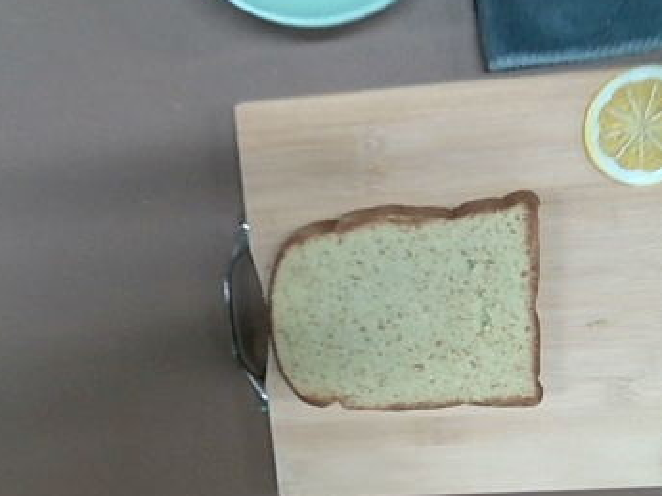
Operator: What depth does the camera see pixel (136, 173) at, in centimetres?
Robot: 40.5 centimetres.
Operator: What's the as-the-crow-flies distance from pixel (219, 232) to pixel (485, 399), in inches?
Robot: 6.8 inches.
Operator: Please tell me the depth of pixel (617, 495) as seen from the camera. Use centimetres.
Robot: 44.2 centimetres.
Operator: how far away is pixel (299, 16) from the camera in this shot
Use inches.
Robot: 13.2 inches.
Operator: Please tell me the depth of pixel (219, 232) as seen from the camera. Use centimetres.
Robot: 41.3 centimetres.
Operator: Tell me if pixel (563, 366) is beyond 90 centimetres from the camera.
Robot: No.
